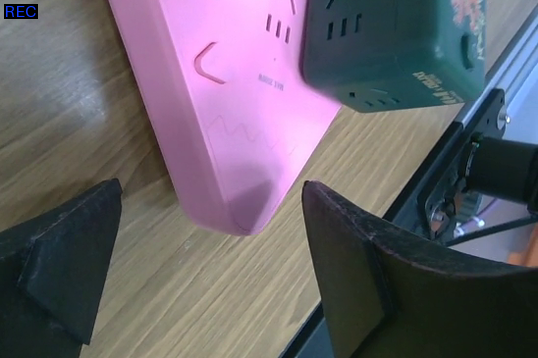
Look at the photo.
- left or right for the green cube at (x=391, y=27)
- Right
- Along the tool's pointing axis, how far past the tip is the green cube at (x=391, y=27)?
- 40 mm
